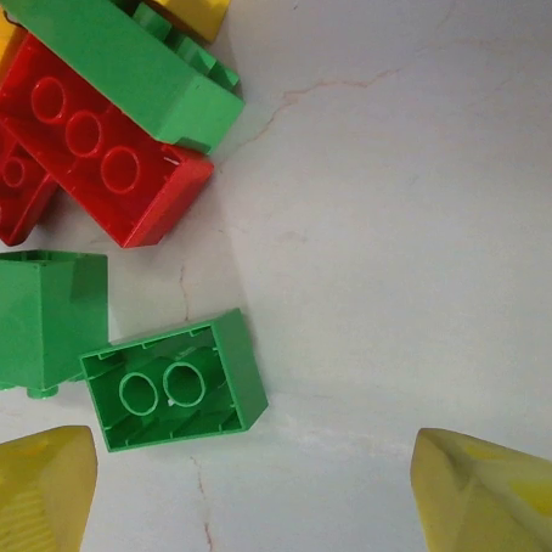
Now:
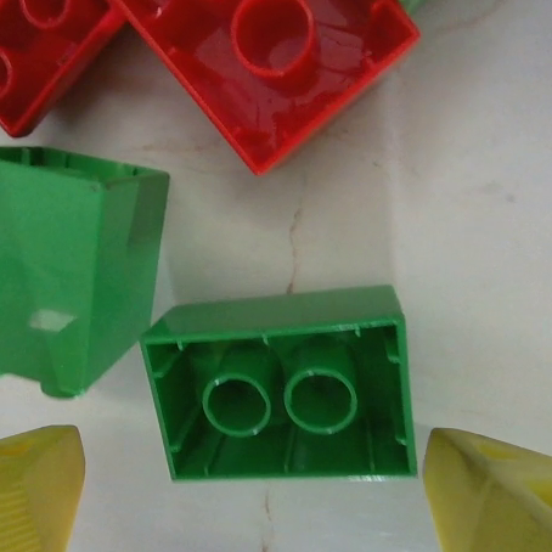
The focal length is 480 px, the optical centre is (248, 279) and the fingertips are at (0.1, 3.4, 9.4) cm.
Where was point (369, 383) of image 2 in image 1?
[221, 372]
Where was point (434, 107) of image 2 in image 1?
[246, 190]
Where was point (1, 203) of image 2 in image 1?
out of view
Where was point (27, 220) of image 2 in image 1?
[11, 292]
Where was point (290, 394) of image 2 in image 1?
[166, 381]
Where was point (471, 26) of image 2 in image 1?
[255, 140]
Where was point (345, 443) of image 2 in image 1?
[208, 413]
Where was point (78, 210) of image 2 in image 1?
[32, 282]
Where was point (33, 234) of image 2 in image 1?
[13, 298]
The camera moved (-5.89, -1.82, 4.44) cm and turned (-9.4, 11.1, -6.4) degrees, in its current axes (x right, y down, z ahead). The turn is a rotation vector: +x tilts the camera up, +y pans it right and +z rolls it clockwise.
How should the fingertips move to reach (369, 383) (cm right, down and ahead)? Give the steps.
Same point in image 1: (221, 372)
Lens distortion: small
Corrected for the turn = (221, 372) rotated by (9.4, -11.1, 6.4) degrees = (121, 285)
Parallax in x = 121 - 369 = -248 px
Pixels from centre = 121 - 248 = -127 px
Depth = (focal length × move right - pixels from centre × move ahead) / parallax = (480 × (-5.89) - (-127) × 4.44) / (-248) = (-2827.2 - (-563.88)) / (-248) = -2263.32 / (-248) = 9.1 cm
Right of the camera = (x - centre x) × depth / focal length = (369 - 248) × 9.1 / 480 = 2.3 cm
Down from the camera = (y - centre y) × depth / focal length = (383 - 279) × 9.1 / 480 = 2.0 cm
Offset = (right, down, depth) - fingertips = (2.3, 2.0, 9.1) - (0.1, 3.4, 9.4) = (2.2, -1.4, -0.3) cm
Would closing now pinch that exact spot? maybe
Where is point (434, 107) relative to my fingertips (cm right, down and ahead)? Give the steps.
Same point in image 1: (246, 190)
Lens distortion: small
Corrected for the turn = (246, 190) rotated by (9.4, -11.1, 6.4) degrees = (165, 98)
Parallax in x = 165 - 434 = -269 px
Pixels from centre = 165 - 248 = -83 px
Depth = (focal length × move right - pixels from centre × move ahead) / parallax = (480 × (-5.89) - (-83) × 4.44) / (-269) = (-2827.2 - (-368.52)) / (-269) = -2458.68 / (-269) = 9.1 cm
Right of the camera = (x - centre x) × depth / focal length = (434 - 248) × 9.1 / 480 = 3.5 cm
Down from the camera = (y - centre y) × depth / focal length = (107 - 279) × 9.1 / 480 = -3.3 cm
Offset = (right, down, depth) - fingertips = (3.5, -3.3, 9.1) - (0.1, 3.4, 9.4) = (3.4, -6.7, -0.3) cm
Would closing now pinch that exact spot? no
